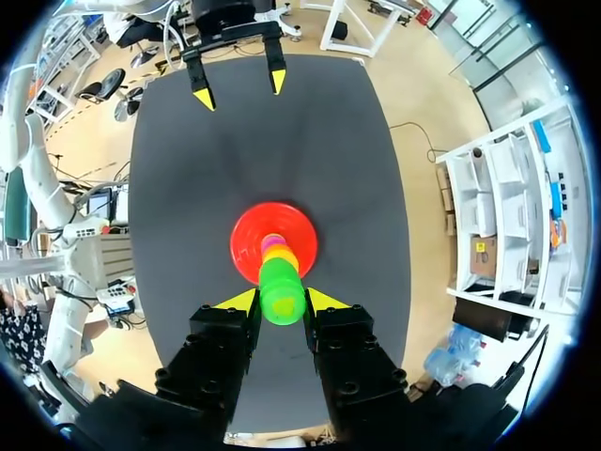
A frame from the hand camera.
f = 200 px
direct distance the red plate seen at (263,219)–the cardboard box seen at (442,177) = 152.4 centimetres
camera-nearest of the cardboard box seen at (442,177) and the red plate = The red plate
